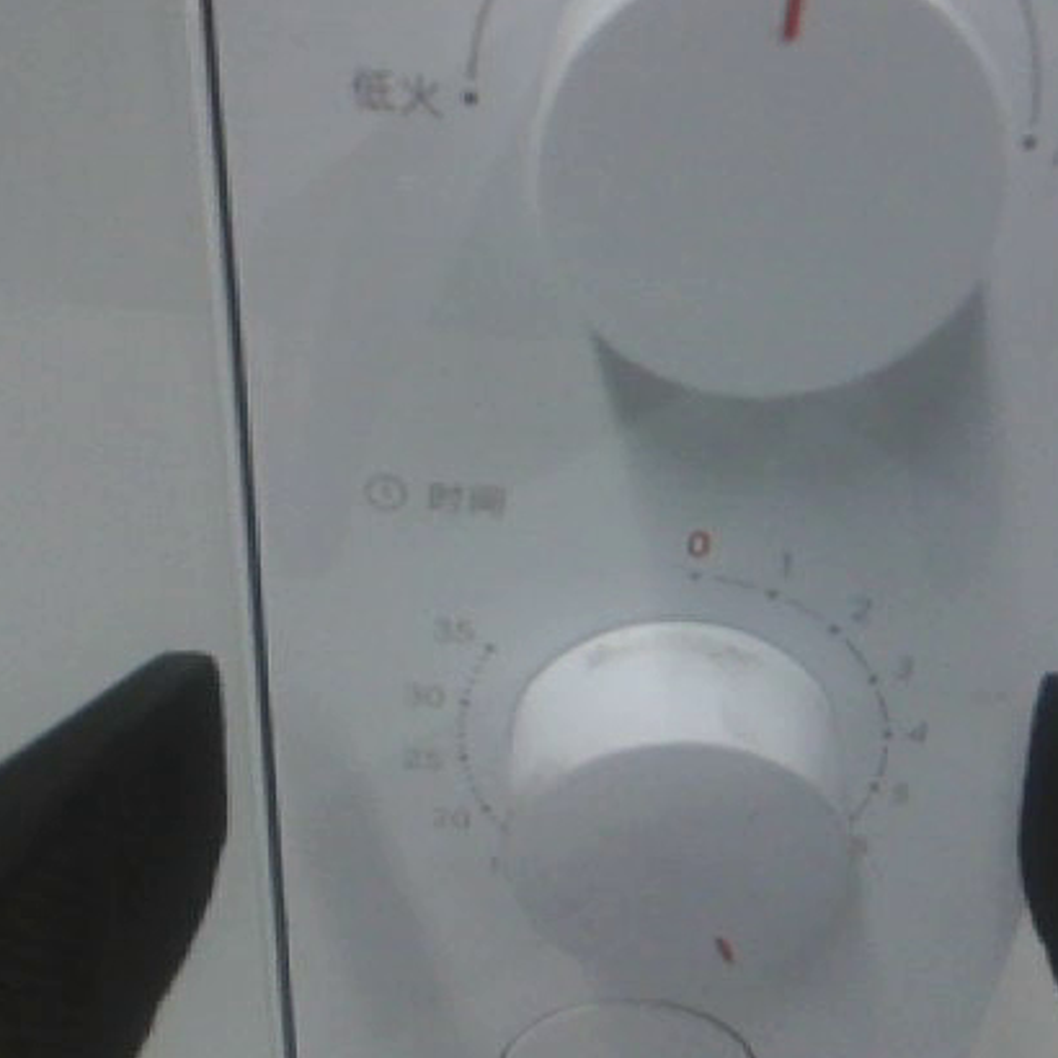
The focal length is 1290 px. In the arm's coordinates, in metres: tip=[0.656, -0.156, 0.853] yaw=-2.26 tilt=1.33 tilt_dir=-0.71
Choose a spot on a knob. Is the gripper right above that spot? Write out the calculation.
Knob: pixel (770, 130)
Going straight down, the gripper lands at: (633, 813)
Gap right in the image ≈ 0.003 m
Gap up in the image ≈ 0.009 m
Image right, in the arm's axes = (cos(yaw), sin(yaw)) = (cos(-2.26), sin(-2.26)) = (-0.636, -0.772)
Image up, in the arm's axes = (-sin(yaw), cos(yaw)) = (0.772, -0.636)
Move = gap right × image right + gap up × image up = 0.003 × (-0.636, -0.772) + 0.009 × (0.772, -0.636) = (0.005, -0.008) m
Target = tip + move = (0.656, -0.156) + (0.005, -0.008) = (0.661, -0.164) m
Distance to move = √(0.005² + (-0.008)²) = 0.009 m
Lined up (within 0.02 m)? 0.009 < 0.02, so yes
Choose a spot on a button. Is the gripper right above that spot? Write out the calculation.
Button: pixel (607, 1043)
Going straight down, the gripper lands at: (633, 813)
Gap right in the image ≈ 0.003 m
Gap up in the image ≈ 0.012 m (measured parallel to the ground, though from here the point appears below the landing spot)
Image right, in the arm's axes = (cos(yaw), sin(yaw)) = (cos(-2.26), sin(-2.26)) = (-0.636, -0.772)
Image up, in the arm's axes = (-sin(yaw), cos(yaw)) = (0.772, -0.636)
Move = gap right × image right + gap up × image up = 0.003 × (-0.636, -0.772) + 0.012 × (0.772, -0.636) = (0.007, -0.010) m
Target = tip + move = (0.656, -0.156) + (0.007, -0.010) = (0.663, -0.166) m
Distance to move = √(0.007² + (-0.010)²) = 0.012 m
Lined up (within 0.02 m)? 0.012 < 0.02, so yes
